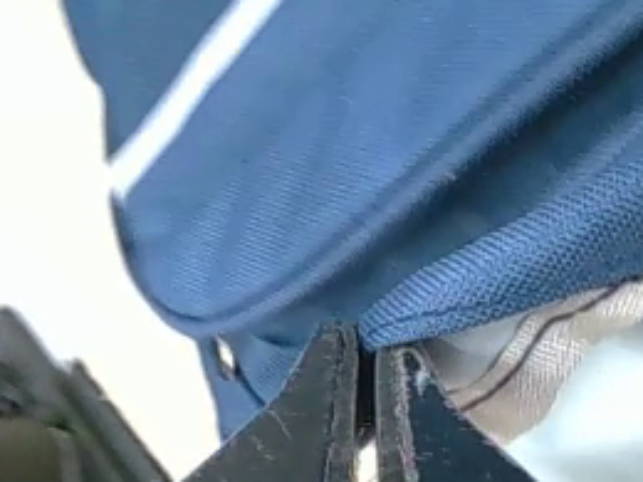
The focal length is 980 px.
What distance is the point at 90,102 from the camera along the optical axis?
455 millimetres

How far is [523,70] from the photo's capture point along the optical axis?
0.149 metres

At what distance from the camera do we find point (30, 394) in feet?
1.574

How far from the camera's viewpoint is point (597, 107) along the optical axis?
0.143m

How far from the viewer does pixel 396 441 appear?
0.314ft

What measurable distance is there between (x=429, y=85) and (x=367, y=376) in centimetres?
6.3

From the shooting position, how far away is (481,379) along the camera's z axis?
138 millimetres

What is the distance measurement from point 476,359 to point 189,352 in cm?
27.6

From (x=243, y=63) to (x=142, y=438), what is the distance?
25.4cm

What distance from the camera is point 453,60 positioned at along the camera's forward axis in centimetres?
16.2

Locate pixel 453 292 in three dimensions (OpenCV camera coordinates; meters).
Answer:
(0.017, 0.007, 0.122)

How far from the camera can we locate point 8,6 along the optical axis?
51.3 centimetres

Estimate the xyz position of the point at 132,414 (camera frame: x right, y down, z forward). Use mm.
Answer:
(-82, 75, 430)

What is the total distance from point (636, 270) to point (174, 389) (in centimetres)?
30.9

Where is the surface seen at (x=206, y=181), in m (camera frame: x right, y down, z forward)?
(-0.025, -0.013, 0.212)

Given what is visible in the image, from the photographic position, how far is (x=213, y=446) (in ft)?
1.275
